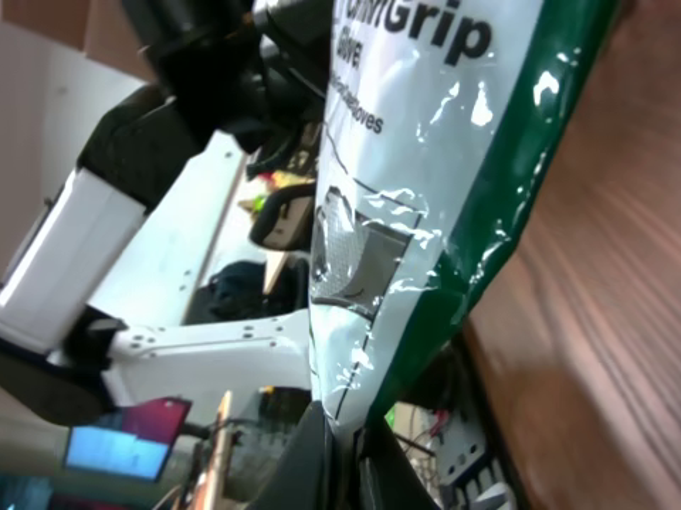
<question>depth of the spot at pixel (x=222, y=439)
[cm] Just the number.</question>
<answer>152.1</answer>
<question>How far into the scene is the spot at pixel (x=568, y=156), counting from the camera (cm)? Just the number.</question>
<answer>45.1</answer>
<question>Any idea how far the spot at pixel (x=578, y=293) is from the spot at pixel (x=605, y=75) (cm)? Just the number.</question>
<answer>22.1</answer>
<question>What distance separates the spot at pixel (x=75, y=312) from the spot at pixel (x=432, y=329) (cm)? Just the number.</question>
<answer>36.9</answer>
<question>For my depth test, please say which of the spot at pixel (x=605, y=75) and the spot at pixel (x=75, y=312) is the farther object.</question>
<answer>spot at pixel (x=605, y=75)</answer>
<question>hey which is further back, the spot at pixel (x=432, y=329) or the spot at pixel (x=578, y=293)</question>
<answer>spot at pixel (x=578, y=293)</answer>
<question>camera to the spot at pixel (x=615, y=167) distance pls
[cm] Just the number.</question>
<answer>39.1</answer>
<question>Straight-line distance, the spot at pixel (x=568, y=156) to the spot at pixel (x=222, y=439) (cm)? Just the number.</question>
<answer>142.4</answer>
